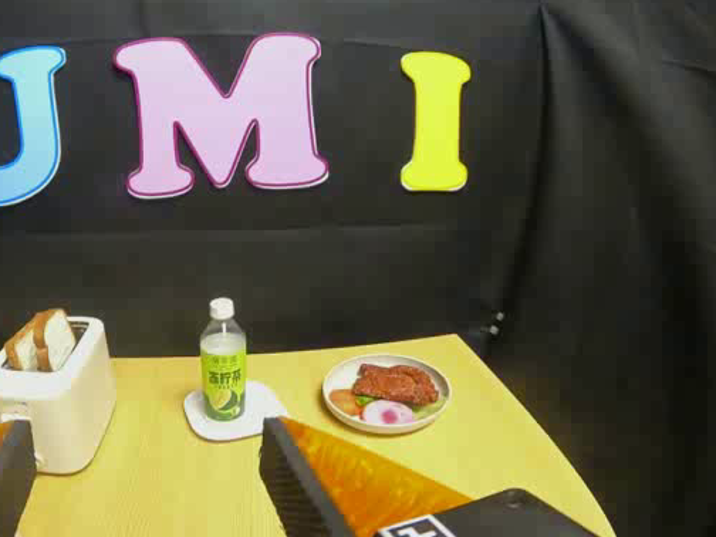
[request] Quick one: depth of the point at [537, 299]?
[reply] 104.6cm
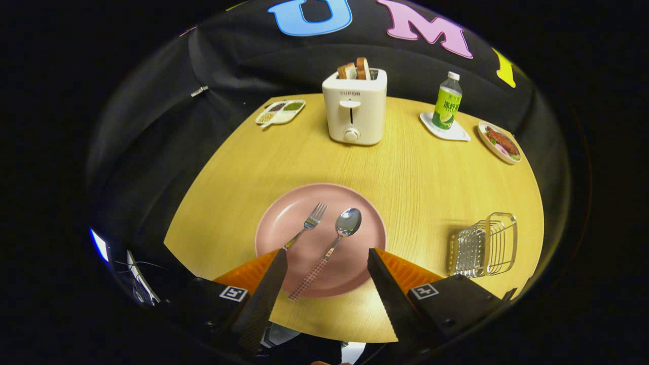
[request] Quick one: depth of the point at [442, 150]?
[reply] 32.8cm
